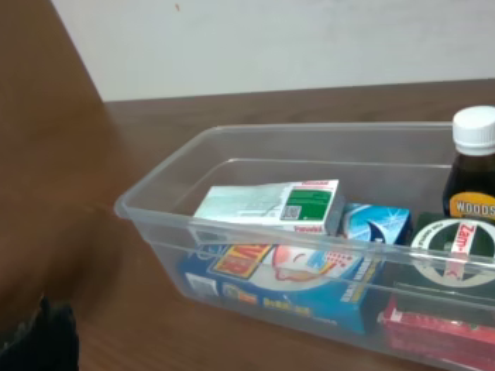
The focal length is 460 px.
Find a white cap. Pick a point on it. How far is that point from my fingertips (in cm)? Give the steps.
Where the fingertips would meet: pixel (302, 344), depth ≈ 9.5 cm
White cap: pixel (478, 123), depth ≈ 27.2 cm
Ahead = object depth - fingertip depth = 27.2 - 9.5 = 17.7 cm
Right of the fingertips ≈ 10.4 cm
Down from the fingertips ≈ -6.6 cm
Distance = sqrt(ahead^2 + right^2 + down^2) = sqrt(17.7^2 + 10.4^2 + (-6.6)^2) = 21.6 cm
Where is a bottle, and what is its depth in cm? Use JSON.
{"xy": [484, 196], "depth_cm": 28.5}
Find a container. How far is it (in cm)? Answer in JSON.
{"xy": [387, 158], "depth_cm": 35.0}
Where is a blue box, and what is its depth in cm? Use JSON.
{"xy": [274, 277], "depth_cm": 29.8}
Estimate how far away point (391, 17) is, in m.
0.610
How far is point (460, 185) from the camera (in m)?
0.293
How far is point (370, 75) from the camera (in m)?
0.674
